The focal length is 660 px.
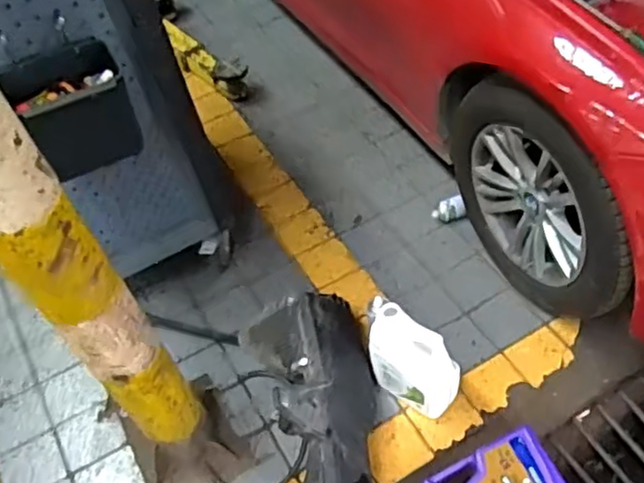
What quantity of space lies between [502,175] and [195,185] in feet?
2.670

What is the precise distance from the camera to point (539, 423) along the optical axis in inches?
63.55

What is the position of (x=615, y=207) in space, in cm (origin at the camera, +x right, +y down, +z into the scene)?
(60.6, -7.0, 131.5)

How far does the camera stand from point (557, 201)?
154.5 centimetres

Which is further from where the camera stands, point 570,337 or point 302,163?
point 302,163

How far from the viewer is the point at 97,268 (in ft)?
3.916

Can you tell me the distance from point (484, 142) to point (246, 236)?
76.4 centimetres

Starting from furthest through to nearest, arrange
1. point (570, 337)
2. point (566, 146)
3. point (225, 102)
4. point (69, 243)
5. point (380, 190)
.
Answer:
point (225, 102)
point (380, 190)
point (570, 337)
point (566, 146)
point (69, 243)

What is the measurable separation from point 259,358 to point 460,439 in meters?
0.534

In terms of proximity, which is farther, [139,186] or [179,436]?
[139,186]

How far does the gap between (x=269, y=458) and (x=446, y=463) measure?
1.422 feet

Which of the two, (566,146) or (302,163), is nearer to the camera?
(566,146)

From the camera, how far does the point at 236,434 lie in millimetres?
1647

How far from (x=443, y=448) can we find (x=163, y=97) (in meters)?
1.070

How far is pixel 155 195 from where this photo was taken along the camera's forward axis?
71.06 inches

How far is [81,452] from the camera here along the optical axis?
171.9cm

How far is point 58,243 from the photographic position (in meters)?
1.101

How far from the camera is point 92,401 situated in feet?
5.877

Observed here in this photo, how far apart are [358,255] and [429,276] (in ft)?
0.791

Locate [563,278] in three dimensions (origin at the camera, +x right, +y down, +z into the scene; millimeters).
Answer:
(604, 92, 1589)

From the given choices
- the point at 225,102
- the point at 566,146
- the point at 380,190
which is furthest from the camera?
the point at 225,102

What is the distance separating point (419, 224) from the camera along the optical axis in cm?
207.7

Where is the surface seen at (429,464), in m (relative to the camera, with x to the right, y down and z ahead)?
(0.258, 0.538, 1.534)
